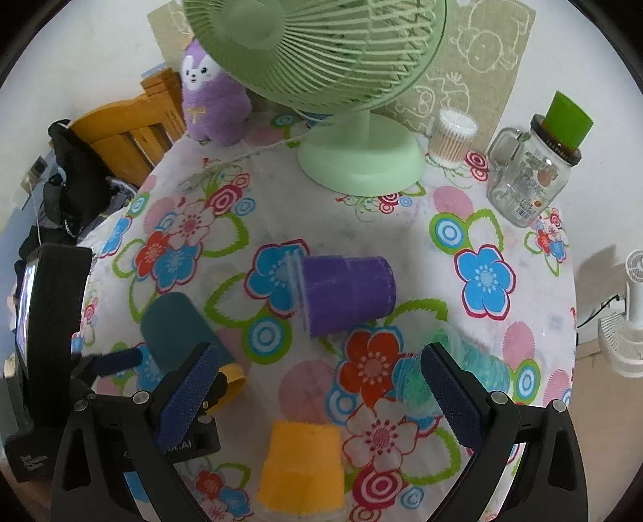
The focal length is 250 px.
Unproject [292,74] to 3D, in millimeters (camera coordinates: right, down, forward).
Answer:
(-19, -139, 129)

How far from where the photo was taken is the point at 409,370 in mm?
204

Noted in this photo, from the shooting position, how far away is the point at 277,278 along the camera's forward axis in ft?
0.820

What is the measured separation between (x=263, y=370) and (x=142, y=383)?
0.156 meters

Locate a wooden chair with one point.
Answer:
[125, 133]

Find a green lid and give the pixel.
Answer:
[566, 122]

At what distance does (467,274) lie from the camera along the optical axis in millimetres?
235

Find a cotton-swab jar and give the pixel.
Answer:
(452, 139)

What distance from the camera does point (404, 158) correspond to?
0.922 ft

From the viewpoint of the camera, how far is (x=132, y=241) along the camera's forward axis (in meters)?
0.291

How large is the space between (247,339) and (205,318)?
0.177ft

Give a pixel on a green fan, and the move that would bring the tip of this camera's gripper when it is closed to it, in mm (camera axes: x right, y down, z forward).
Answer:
(358, 157), offset (47, -183, 153)

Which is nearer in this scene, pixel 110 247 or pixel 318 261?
pixel 318 261

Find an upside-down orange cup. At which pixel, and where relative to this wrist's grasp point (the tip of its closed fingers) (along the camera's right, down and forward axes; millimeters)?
(302,466), offset (-13, 94, 2)

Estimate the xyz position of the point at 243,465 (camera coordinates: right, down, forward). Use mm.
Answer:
(-73, 184, 177)

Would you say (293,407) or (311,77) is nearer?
(311,77)

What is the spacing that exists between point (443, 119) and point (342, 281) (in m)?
0.257

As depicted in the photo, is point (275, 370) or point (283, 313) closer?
point (275, 370)

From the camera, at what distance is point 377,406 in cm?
19.4

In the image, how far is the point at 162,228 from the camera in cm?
29.3

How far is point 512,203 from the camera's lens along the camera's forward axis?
23.1cm

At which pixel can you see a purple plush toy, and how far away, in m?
[213,105], 0.281 m

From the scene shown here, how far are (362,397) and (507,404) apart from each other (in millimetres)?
158
